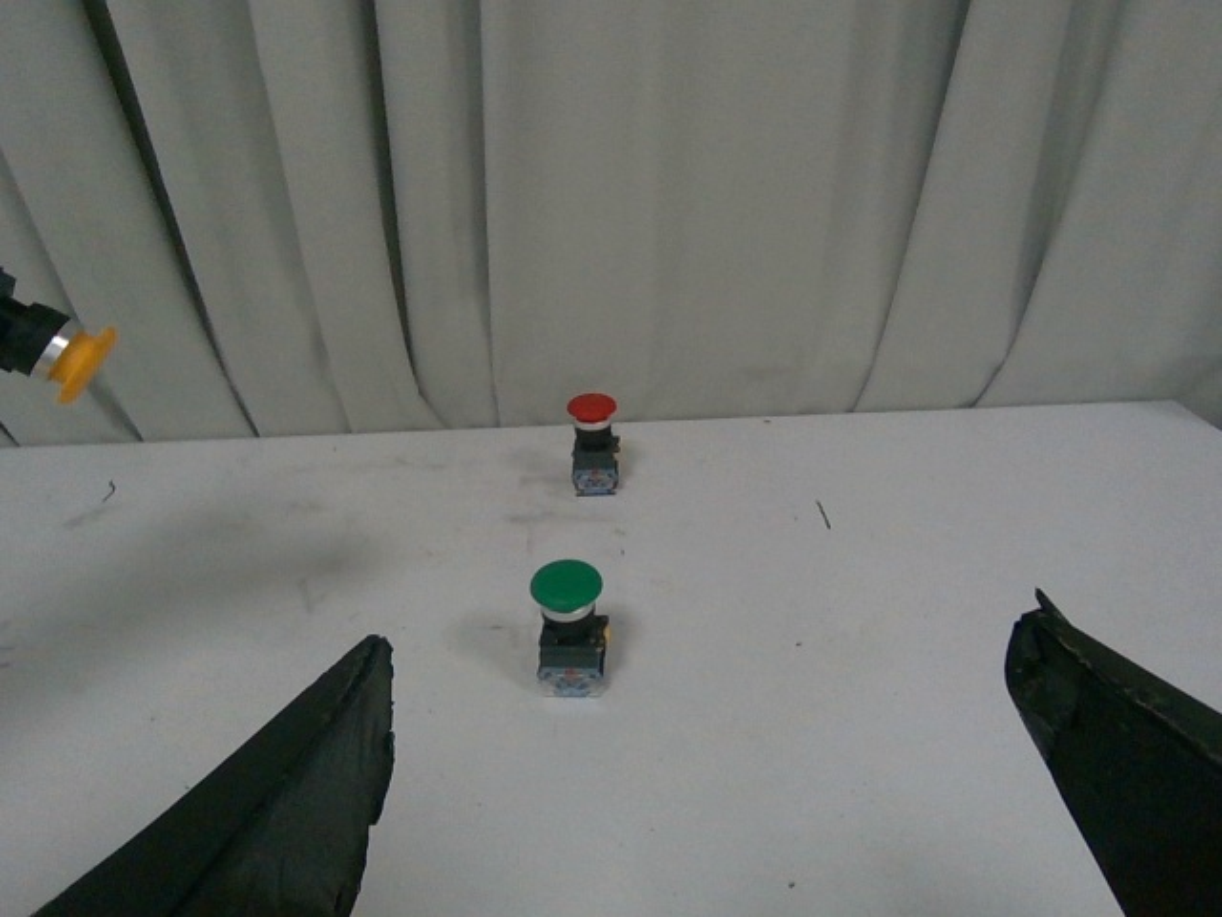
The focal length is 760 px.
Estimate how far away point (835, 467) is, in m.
0.640
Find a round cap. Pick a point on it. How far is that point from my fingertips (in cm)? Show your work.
Where the fingertips would meet: at (672, 638), depth: about 10.0 cm
Round cap: at (566, 587), depth: about 40.1 cm
Ahead = object depth - fingertip depth = 40.1 - 10.0 = 30.1 cm
Right of the fingertips: about -3.2 cm
Down from the fingertips: about 4.0 cm
Total distance = sqrt(ahead^2 + right^2 + down^2) = sqrt(30.1^2 + (-3.2)^2 + 4.0^2) = 30.5 cm
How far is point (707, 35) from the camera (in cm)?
52.1
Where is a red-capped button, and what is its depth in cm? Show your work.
Pixel: (587, 409)
Opposite edges: (568, 408), (615, 408)
Size in pixels = 615 - 568 = 47 px
Real size: about 3.6 cm
Distance = focal length * real size / size in pixels = 760 * 3.6 / 47 = 58.2 cm
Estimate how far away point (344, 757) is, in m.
0.084
